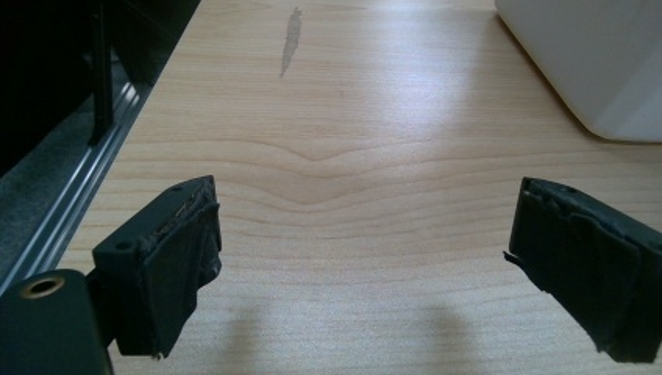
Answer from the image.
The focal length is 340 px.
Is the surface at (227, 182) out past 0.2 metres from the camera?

No

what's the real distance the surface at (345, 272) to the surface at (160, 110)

Taking depth into account, the surface at (345, 272) and the surface at (160, 110) are 0.129 metres apart.

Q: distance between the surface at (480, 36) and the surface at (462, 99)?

The surface at (480, 36) and the surface at (462, 99) are 0.081 metres apart.

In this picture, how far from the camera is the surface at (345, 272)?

The depth of the surface at (345, 272) is 0.121 metres.

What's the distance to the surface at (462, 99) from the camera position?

The photo places the surface at (462, 99) at a depth of 0.191 metres.

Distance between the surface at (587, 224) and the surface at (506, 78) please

Going straight from the surface at (587, 224) to the surface at (506, 78) covers 0.164 metres.

